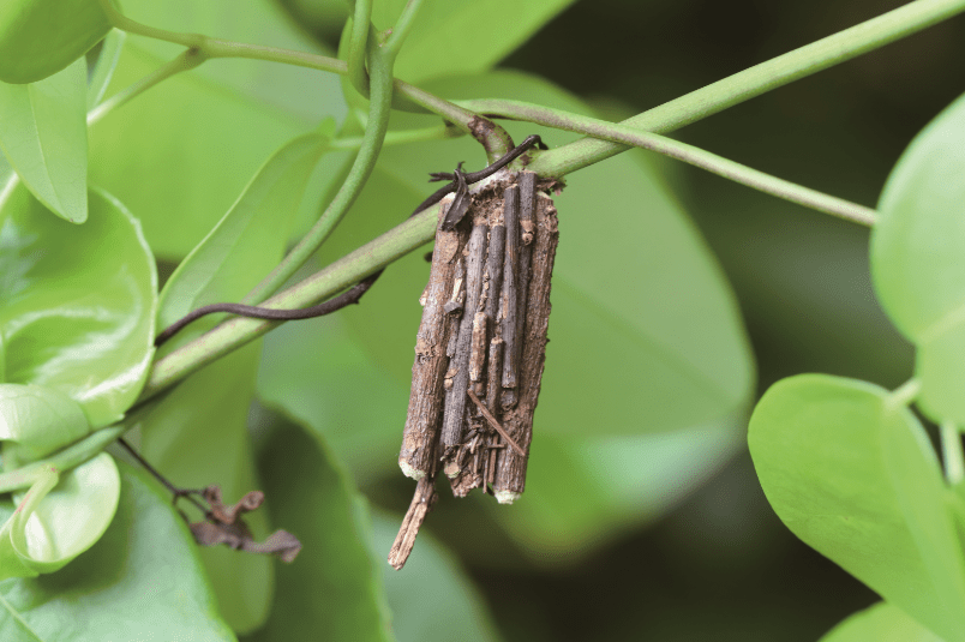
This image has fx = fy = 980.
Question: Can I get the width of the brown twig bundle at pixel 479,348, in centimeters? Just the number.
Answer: 1.1

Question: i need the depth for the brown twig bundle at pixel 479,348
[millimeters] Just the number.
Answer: 83

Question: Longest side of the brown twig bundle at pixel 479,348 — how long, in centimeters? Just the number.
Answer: 3.5

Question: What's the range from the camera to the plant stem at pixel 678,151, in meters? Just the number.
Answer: 0.081

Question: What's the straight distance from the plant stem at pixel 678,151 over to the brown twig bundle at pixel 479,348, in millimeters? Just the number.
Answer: 23

